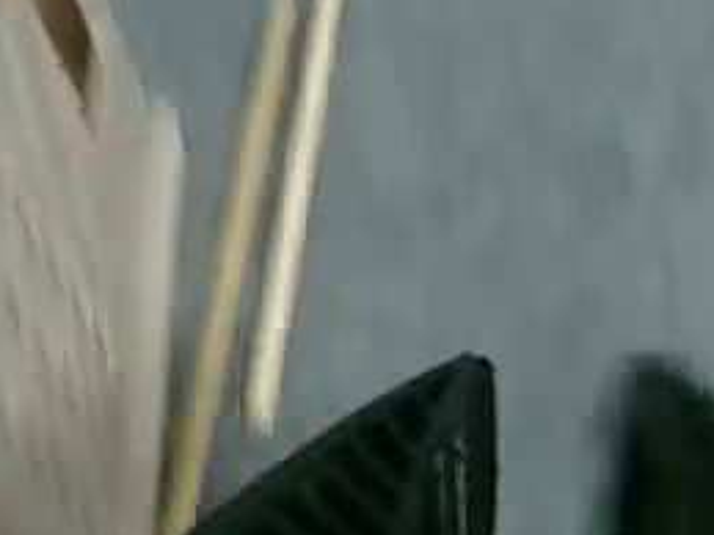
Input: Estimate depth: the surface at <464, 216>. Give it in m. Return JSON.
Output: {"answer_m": 0.285}
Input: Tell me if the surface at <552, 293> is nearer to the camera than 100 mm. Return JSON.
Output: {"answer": false}
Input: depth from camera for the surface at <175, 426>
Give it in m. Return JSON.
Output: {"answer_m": 0.267}
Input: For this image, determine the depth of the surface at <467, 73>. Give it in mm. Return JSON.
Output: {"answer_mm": 306}
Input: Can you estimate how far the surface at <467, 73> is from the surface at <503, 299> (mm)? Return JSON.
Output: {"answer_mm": 65}
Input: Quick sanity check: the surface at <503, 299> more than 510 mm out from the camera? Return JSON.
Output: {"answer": false}
